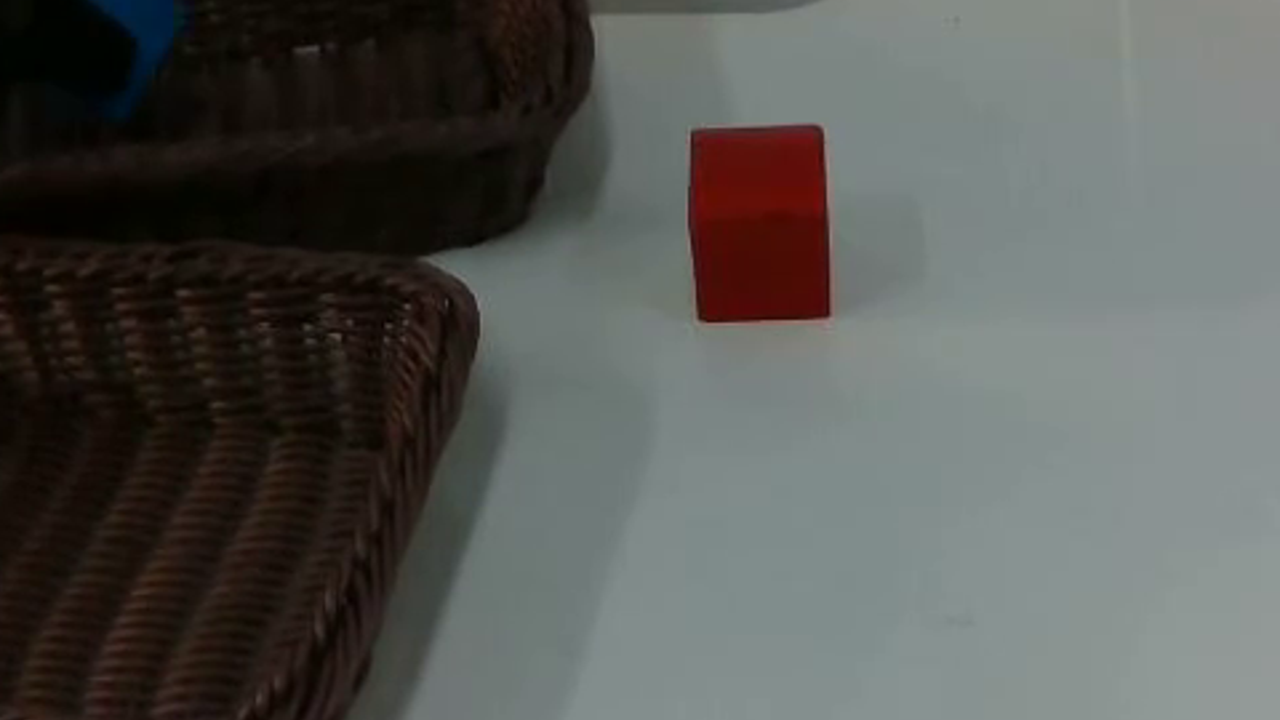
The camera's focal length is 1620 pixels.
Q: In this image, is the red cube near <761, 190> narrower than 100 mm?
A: yes
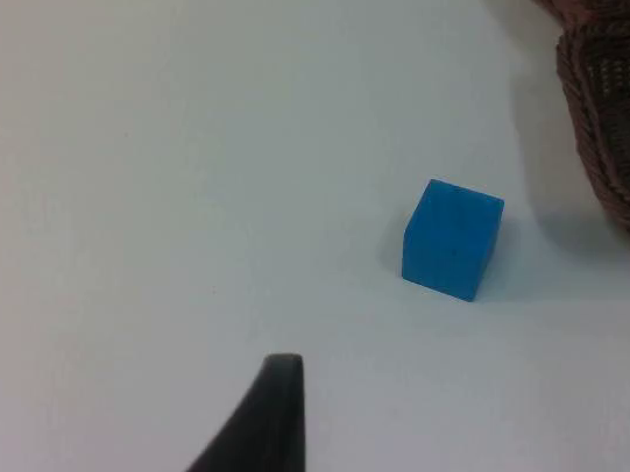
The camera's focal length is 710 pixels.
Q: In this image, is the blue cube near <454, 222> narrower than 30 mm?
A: no
